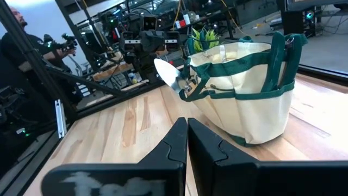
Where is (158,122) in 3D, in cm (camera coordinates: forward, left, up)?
(47.7, 4.1, -6.7)

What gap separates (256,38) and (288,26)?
0.68 m

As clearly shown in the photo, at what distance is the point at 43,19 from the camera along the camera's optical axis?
228.1 centimetres

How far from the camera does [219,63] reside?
0.25 meters

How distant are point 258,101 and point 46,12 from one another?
288.5 centimetres

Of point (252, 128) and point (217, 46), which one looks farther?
point (217, 46)

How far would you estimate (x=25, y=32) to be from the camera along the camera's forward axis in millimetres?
596

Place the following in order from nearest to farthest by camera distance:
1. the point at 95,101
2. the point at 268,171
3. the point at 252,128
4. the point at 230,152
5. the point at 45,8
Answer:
the point at 268,171 < the point at 230,152 < the point at 252,128 < the point at 95,101 < the point at 45,8

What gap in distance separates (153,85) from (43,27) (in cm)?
245.1

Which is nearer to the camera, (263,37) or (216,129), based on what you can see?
(216,129)

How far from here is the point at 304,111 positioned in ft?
1.07

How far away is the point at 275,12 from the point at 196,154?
5.57m

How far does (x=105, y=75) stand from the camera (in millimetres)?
1645

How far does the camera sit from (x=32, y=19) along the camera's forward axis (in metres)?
2.26

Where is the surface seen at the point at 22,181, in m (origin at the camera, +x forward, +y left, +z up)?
(0.443, 0.382, -0.213)

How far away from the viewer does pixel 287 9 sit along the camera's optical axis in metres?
2.96

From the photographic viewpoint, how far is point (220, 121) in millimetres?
309
